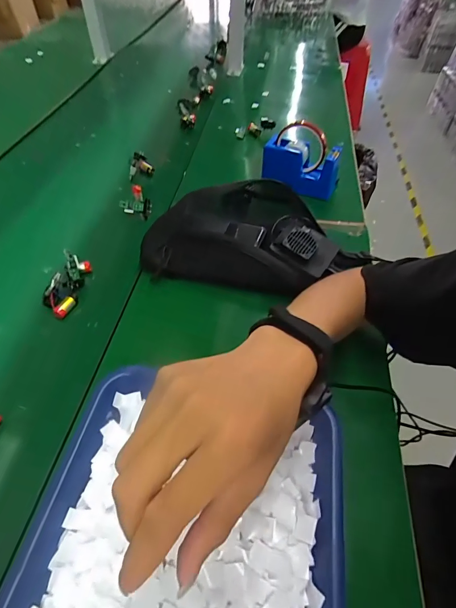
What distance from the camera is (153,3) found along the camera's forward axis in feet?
5.778

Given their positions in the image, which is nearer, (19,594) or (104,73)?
(19,594)

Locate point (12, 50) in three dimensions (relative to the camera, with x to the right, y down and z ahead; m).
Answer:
(-0.649, -0.763, 1.055)

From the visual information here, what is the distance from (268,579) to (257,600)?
16 mm

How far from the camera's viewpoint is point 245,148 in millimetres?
791

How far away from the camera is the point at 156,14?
178.6cm

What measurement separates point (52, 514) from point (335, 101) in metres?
1.219

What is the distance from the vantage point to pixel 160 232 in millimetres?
511

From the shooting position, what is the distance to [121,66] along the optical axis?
3.428ft

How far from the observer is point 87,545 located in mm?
297

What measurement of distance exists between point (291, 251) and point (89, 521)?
35.8 cm

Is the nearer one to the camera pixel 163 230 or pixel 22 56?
pixel 163 230

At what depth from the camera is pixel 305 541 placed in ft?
0.934

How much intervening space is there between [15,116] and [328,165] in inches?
42.24

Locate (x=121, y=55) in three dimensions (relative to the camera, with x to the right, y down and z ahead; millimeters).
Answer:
(-331, -774, 1094)

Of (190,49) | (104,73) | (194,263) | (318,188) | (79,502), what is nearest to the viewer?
(79,502)

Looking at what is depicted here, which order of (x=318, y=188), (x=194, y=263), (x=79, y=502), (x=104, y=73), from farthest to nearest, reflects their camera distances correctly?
(x=104, y=73)
(x=318, y=188)
(x=194, y=263)
(x=79, y=502)

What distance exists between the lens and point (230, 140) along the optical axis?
0.788 metres

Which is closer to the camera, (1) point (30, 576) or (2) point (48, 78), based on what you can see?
(1) point (30, 576)

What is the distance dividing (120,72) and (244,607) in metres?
1.234

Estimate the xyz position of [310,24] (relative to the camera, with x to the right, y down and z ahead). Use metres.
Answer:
(0.357, -1.209, 1.515)

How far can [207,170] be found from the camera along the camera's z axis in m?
0.829

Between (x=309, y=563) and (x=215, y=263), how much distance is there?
34.8cm
